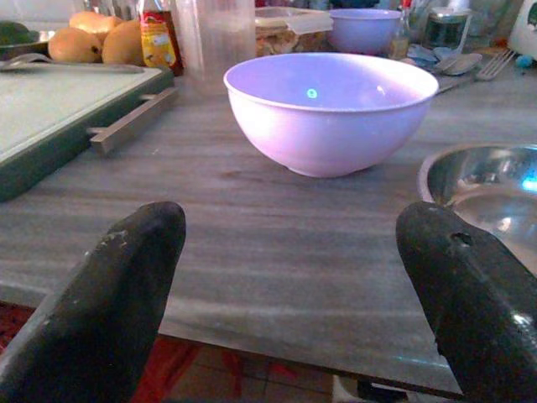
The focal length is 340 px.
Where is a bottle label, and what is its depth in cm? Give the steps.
Location: (159, 54)
Opposite edges: (142, 41), (170, 37)
Size in pixels = sqrt((170 - 142)**2 + (41 - 37)**2) = 28 px
Physical size ~ 3.6 cm
Depth = focal length * physical size / size in pixels = 340 * 3.6 / 28 = 43.7 cm
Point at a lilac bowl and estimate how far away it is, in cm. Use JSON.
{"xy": [327, 115], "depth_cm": 17.3}
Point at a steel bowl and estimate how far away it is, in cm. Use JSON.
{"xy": [483, 180], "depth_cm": 21.2}
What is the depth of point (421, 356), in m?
0.13
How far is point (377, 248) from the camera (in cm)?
17.9
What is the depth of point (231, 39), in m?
0.38
